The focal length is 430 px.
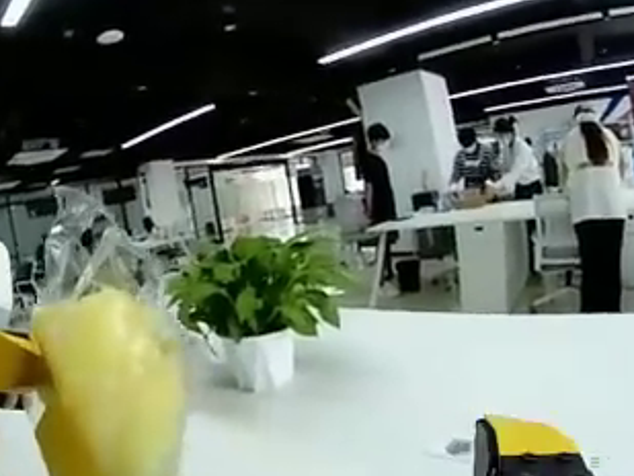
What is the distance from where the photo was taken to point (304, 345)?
3.603ft

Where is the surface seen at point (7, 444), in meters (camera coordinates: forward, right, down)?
(0.617, -0.583, 0.420)

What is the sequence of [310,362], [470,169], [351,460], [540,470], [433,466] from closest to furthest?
[540,470]
[433,466]
[351,460]
[310,362]
[470,169]

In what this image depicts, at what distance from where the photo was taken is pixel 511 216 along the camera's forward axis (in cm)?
289.9

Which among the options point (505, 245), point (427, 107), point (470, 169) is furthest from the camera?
point (427, 107)

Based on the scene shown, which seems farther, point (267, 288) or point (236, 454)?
point (267, 288)

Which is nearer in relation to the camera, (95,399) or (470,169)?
(95,399)

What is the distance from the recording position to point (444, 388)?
2.473ft

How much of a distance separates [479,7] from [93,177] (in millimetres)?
5126

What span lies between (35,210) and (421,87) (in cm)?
525.2

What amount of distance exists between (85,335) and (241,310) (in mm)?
616

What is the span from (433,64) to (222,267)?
5343 mm

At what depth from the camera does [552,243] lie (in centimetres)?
287.4

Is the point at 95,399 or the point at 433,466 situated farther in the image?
the point at 433,466

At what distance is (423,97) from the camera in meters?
5.161

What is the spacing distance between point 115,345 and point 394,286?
433.5cm

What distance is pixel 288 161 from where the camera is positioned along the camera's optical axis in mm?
5752

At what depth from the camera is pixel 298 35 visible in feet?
12.676

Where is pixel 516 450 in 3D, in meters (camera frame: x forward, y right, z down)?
(0.087, 0.051, 0.049)

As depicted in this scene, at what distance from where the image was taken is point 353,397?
781mm

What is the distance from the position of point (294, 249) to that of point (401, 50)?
4.620 meters

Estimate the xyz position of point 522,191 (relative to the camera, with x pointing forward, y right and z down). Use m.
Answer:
(3.588, 1.877, -0.402)

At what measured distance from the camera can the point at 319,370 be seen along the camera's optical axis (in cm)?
92.8
